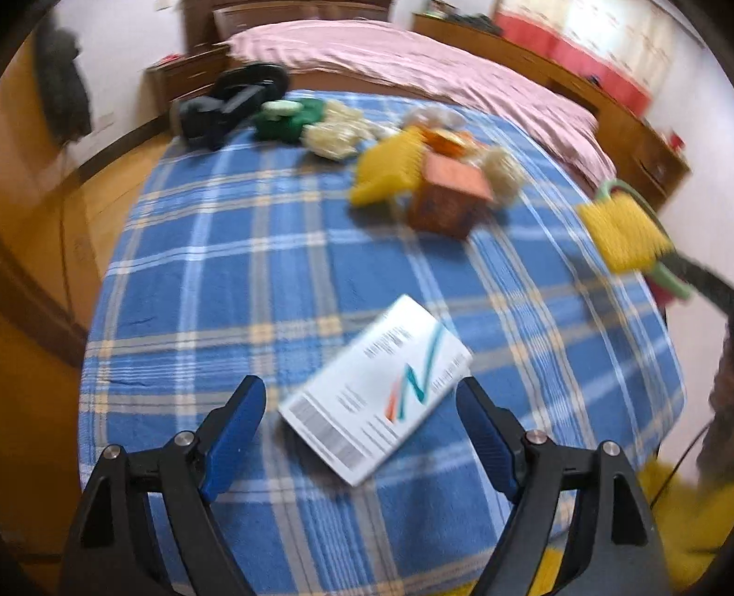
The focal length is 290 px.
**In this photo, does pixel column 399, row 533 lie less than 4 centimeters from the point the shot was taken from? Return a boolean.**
false

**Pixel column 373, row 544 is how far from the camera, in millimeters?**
about 99 millimeters

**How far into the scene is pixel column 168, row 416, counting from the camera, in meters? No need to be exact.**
about 0.12 meters

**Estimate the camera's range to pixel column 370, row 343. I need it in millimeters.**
about 134 millimeters

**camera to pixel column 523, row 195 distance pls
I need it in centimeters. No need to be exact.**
about 27 centimeters

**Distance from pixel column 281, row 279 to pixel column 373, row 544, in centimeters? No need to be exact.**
about 16 centimeters

